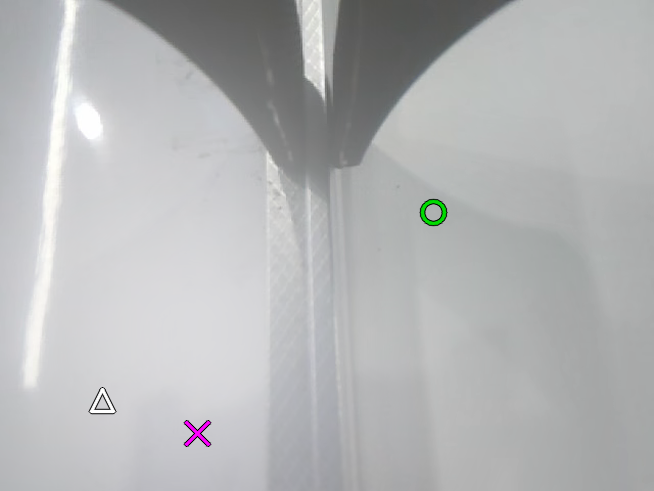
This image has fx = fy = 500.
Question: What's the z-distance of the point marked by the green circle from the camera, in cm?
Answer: 11.5

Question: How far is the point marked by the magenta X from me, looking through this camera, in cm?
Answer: 10.4

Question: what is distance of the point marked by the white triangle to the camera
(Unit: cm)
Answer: 11.0

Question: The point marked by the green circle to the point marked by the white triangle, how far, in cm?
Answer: 8.4

